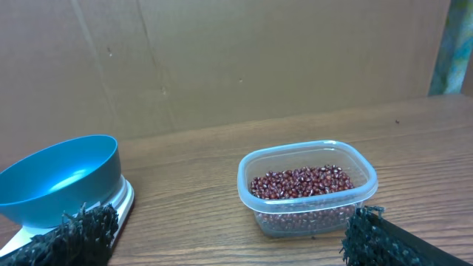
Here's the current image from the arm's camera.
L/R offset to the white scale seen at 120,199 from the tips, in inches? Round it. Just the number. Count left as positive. 7
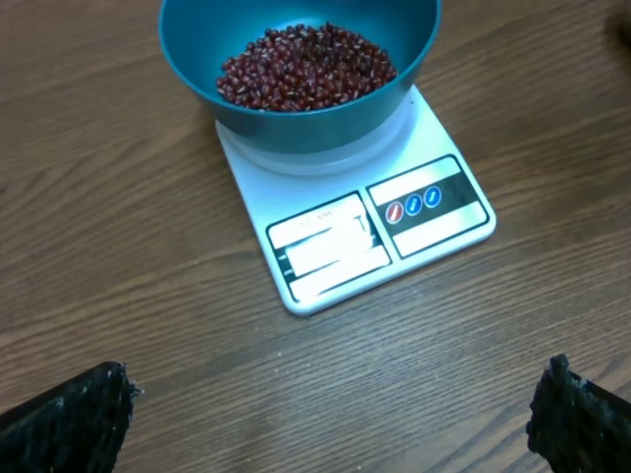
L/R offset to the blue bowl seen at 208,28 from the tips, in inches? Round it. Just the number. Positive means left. 4
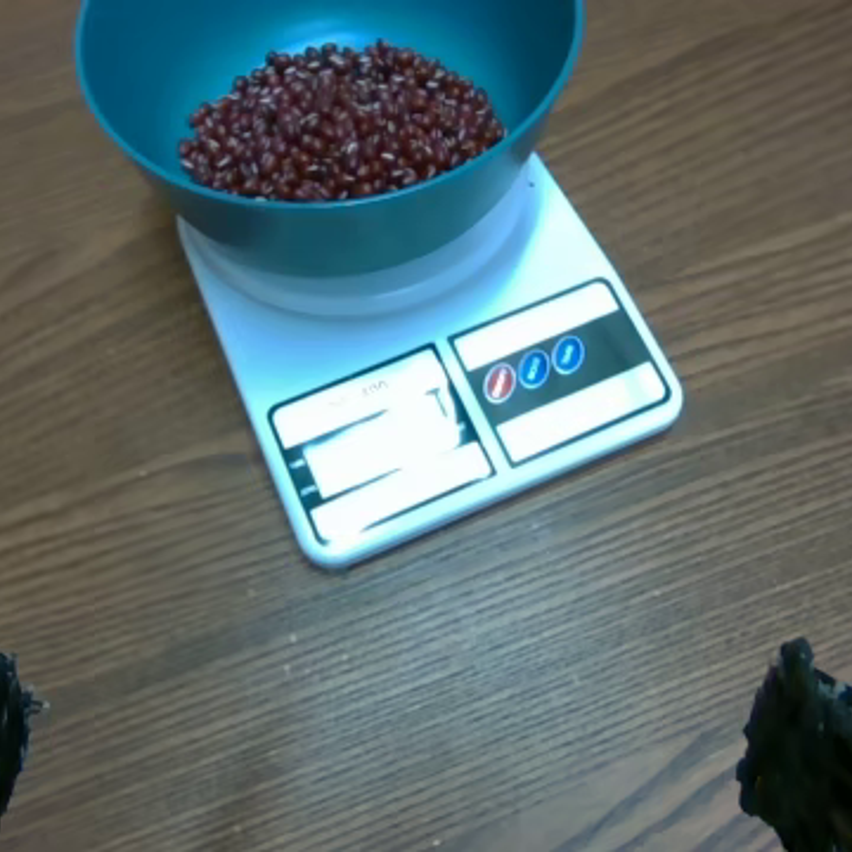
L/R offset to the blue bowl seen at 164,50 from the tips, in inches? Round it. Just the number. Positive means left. 4
